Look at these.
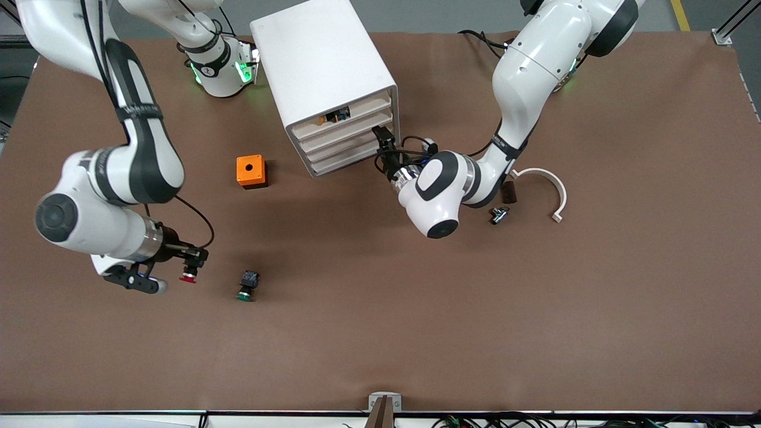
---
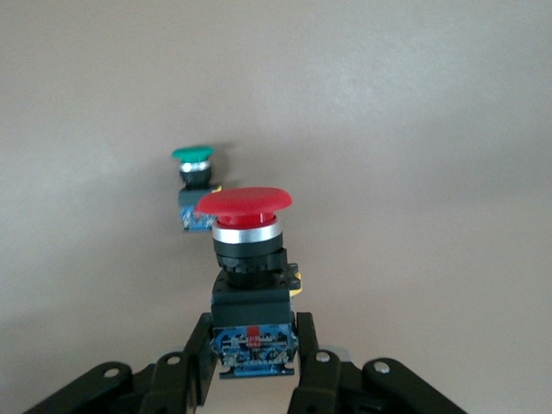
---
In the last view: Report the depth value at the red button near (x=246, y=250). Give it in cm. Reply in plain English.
From the lens, the red button near (x=246, y=250) is about 13.5 centimetres away.
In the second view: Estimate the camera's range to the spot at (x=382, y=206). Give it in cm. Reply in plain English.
The spot at (x=382, y=206) is at a depth of 33.1 centimetres.
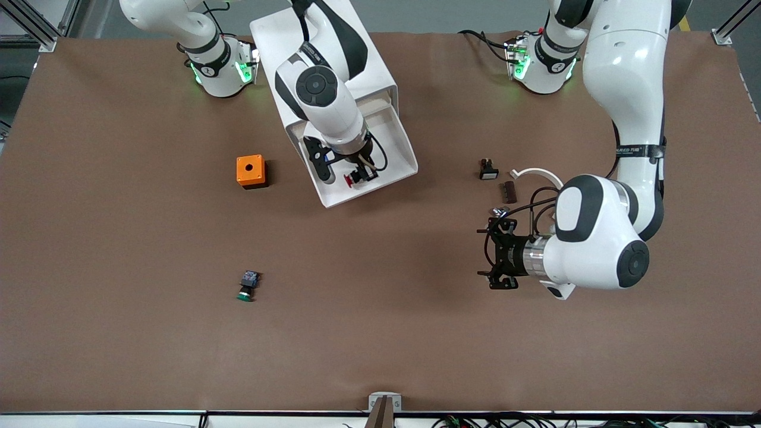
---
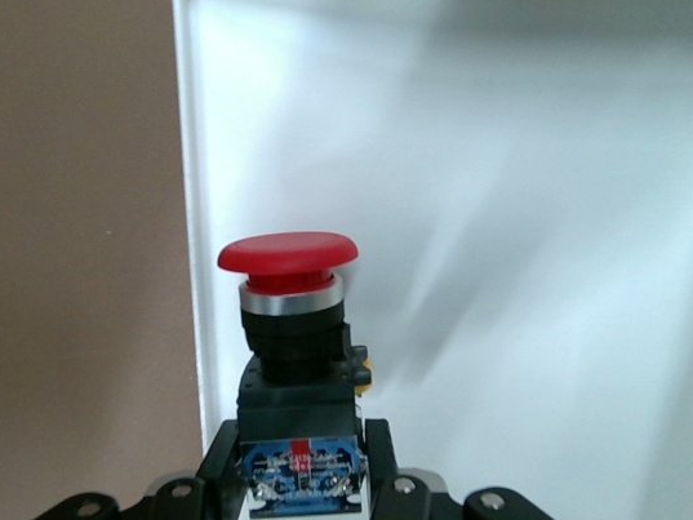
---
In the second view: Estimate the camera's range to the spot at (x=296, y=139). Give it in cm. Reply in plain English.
The distance between the lens and the spot at (x=296, y=139) is 32.0 centimetres.
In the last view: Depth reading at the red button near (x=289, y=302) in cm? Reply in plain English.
The distance from the camera to the red button near (x=289, y=302) is 13.9 centimetres.
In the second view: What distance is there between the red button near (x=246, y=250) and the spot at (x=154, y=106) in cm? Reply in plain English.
The segment joining the red button near (x=246, y=250) and the spot at (x=154, y=106) has a length of 24.3 centimetres.
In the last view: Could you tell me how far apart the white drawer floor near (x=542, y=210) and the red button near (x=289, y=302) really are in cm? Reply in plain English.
The real-world distance between the white drawer floor near (x=542, y=210) and the red button near (x=289, y=302) is approximately 13.3 centimetres.
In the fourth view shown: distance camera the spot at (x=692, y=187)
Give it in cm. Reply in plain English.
By my estimate, the spot at (x=692, y=187) is 21.4 centimetres from the camera.
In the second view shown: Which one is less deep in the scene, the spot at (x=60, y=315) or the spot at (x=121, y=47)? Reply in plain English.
Between the spot at (x=60, y=315) and the spot at (x=121, y=47), the one more in the foreground is the spot at (x=121, y=47).
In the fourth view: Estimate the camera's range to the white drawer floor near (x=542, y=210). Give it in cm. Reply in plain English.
The distance between the lens and the white drawer floor near (x=542, y=210) is 21.8 centimetres.
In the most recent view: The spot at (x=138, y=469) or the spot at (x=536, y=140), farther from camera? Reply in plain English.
Of the two, the spot at (x=138, y=469) and the spot at (x=536, y=140), the farther is the spot at (x=138, y=469).
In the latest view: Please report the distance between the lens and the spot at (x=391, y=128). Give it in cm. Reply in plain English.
The spot at (x=391, y=128) appears at a camera distance of 21.2 centimetres.
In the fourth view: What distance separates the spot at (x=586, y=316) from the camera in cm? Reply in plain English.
The image puts the spot at (x=586, y=316) at a depth of 23.1 centimetres.
